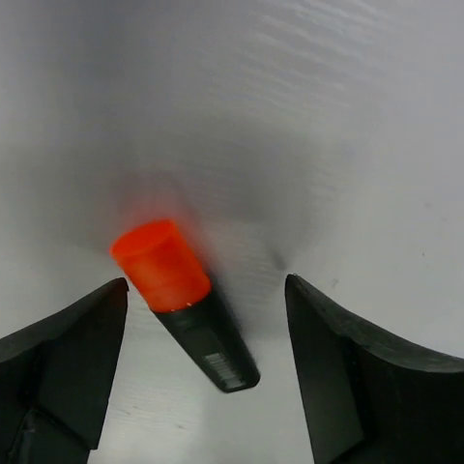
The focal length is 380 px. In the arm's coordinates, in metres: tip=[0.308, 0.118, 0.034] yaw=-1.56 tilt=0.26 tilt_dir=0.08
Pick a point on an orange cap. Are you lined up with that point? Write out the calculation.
Orange cap: at (152, 253)
Going straight down, the gripper lands at: (206, 283)
Error right in the image: about -0.018 m
Error up in the image: about 0.017 m
Image right, in the arm's axes = (cos(yaw), sin(yaw)) = (cos(-1.56), sin(-1.56)) = (0.011, -1.000)
Image up, in the arm's axes = (-sin(yaw), cos(yaw)) = (1.000, 0.011)
Move = error right * image right + error up * image up = -0.018 * (0.011, -1.000) + 0.017 * (1.000, 0.011) = (0.017, 0.018) m
Goal = tip + move = (0.308, 0.118) + (0.017, 0.018) = (0.325, 0.136) m
Distance to move = sqrt(0.017^2 + 0.018^2) = 0.025 m
Lined up (within 0.02 m)? 0.025 >= 0.02, so no
